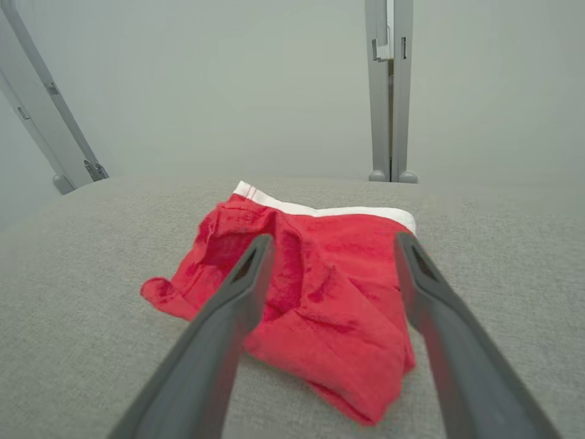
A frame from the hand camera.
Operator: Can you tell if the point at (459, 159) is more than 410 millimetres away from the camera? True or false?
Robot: True
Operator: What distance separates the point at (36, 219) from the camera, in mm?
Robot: 473
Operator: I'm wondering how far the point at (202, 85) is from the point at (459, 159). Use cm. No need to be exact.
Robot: 61
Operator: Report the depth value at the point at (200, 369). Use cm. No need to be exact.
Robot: 6
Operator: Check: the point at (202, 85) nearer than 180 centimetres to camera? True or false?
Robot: True
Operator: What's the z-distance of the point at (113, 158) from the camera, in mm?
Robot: 1056
